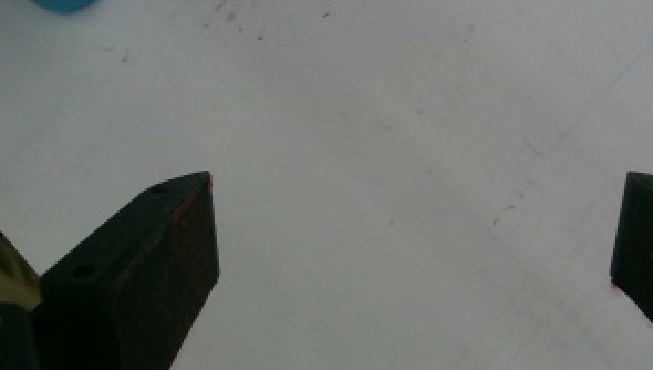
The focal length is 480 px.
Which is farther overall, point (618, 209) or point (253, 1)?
point (253, 1)

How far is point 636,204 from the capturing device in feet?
0.28

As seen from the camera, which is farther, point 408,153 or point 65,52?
point 65,52

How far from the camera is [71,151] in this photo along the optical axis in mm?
286

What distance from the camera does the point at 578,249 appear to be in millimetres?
241

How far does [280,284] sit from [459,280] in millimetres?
95

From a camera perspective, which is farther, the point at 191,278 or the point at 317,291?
the point at 317,291

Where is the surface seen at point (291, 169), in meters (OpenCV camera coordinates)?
(-0.019, -0.009, 0.267)

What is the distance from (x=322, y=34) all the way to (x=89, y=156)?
5.86 inches

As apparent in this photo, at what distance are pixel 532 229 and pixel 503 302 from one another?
0.04 meters

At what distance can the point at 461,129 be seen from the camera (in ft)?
0.84

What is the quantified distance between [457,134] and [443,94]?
24 millimetres

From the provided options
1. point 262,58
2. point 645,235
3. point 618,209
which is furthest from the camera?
point 262,58

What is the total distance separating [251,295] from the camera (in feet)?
0.86

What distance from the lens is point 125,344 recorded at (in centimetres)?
6.7

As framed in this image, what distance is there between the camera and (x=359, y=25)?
271mm

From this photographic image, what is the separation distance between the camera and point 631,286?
87 mm

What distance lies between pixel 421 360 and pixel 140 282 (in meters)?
0.21

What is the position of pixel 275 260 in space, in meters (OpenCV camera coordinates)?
(-0.026, 0.040, 0.263)

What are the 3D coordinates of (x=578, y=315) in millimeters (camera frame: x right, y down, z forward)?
(129, 67, 237)

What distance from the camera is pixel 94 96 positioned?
0.29 meters

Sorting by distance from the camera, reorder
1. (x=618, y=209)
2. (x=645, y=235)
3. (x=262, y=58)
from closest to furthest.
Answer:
1. (x=645, y=235)
2. (x=618, y=209)
3. (x=262, y=58)

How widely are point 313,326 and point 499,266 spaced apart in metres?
0.10
